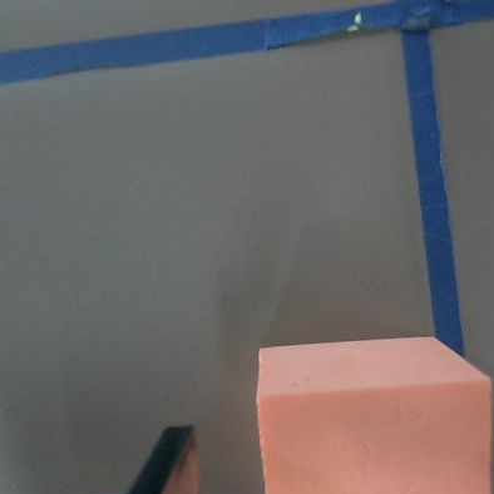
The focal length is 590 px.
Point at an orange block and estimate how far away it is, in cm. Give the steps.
Pixel: (374, 426)
Opposite edges: (264, 471), (489, 468)
Span in pixels = √((489 - 264)² + (471 - 468)²) = 225 px
True span ≈ 5.9 cm
Depth = focal length · true span / span in pixels = 590 · 5.9 / 225 = 15.5 cm
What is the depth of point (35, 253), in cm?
19.6
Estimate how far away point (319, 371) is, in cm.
16.8
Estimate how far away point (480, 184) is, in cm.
20.5
